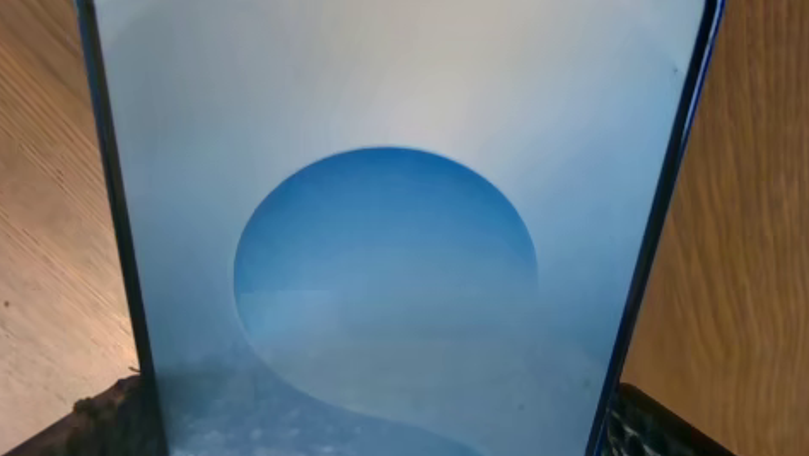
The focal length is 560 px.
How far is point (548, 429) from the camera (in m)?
0.092
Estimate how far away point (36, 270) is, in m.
0.227
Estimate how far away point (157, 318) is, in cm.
8.3
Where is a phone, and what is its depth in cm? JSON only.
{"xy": [396, 81], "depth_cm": 6.9}
